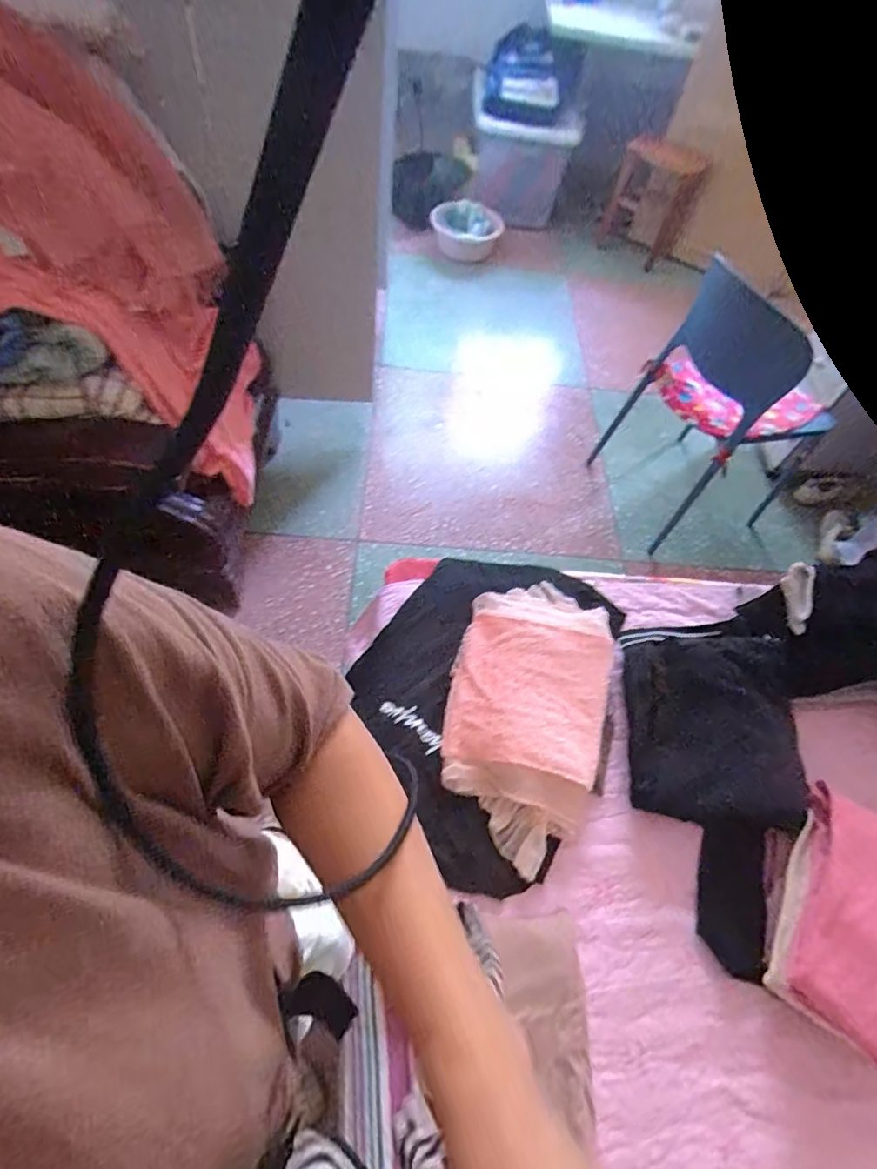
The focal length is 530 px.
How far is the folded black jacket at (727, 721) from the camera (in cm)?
87.9
